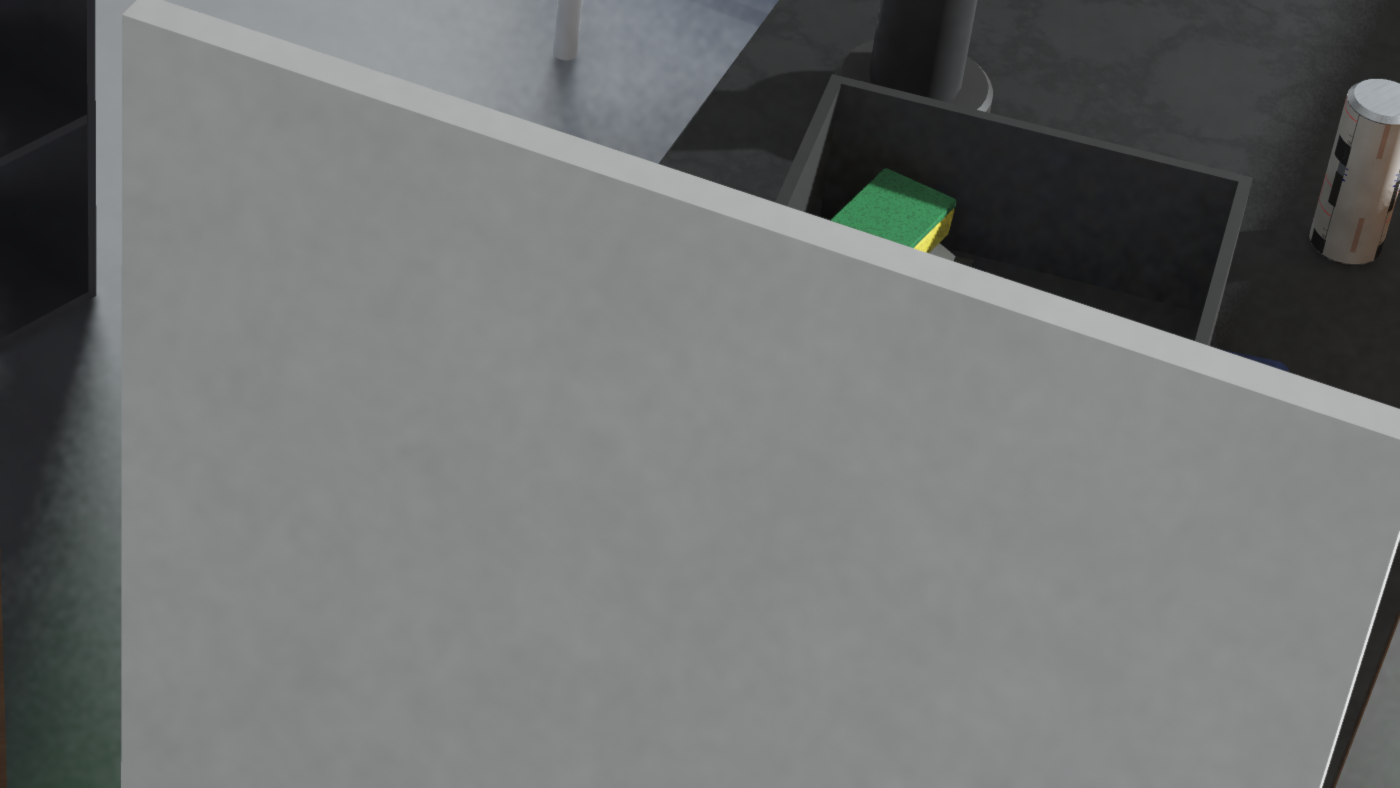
Say the depth of the can @ <1360, 176>. Use meters. 2.56 m
Camera distance of the point at <949, 224> in meters? 2.51 m
Can you measure the point at <934, 101> to the can @ <1360, 176> in meters? 0.31 m
